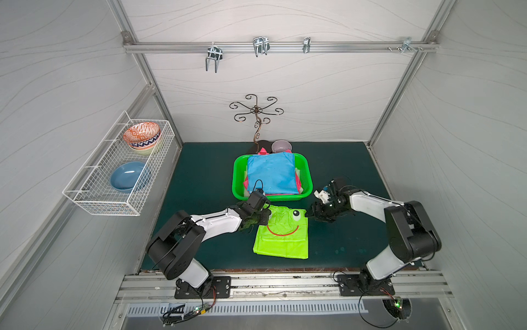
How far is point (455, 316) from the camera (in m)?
0.707
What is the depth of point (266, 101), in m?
0.975
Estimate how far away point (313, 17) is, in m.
0.763
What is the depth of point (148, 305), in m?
0.722
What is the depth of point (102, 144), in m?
0.679
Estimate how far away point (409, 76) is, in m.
0.917
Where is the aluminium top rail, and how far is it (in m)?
(128, 46), 0.777 m
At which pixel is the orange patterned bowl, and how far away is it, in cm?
(142, 135), 75.0 cm
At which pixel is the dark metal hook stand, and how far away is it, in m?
(257, 110), 0.933 m
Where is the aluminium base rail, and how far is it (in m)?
(244, 285), 0.767 m
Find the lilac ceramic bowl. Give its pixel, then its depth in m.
(277, 146), 1.153 m
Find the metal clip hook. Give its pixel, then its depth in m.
(261, 44), 0.774 m
